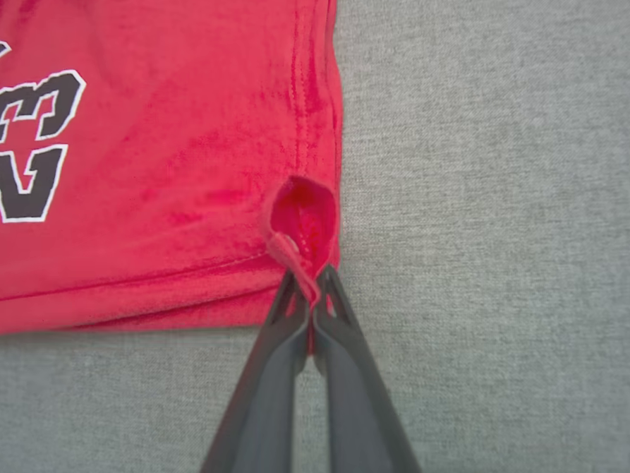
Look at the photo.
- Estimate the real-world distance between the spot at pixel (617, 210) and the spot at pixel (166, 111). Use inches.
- about 7.6 inches
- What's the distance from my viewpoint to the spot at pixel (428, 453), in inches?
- about 4.6 inches
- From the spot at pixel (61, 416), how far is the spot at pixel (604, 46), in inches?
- about 11.1 inches
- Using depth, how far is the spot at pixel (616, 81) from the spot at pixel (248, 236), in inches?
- about 6.1 inches
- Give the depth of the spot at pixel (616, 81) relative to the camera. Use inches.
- about 5.3 inches
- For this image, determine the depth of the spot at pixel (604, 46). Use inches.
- about 5.5 inches
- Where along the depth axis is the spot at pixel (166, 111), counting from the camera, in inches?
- about 6.6 inches
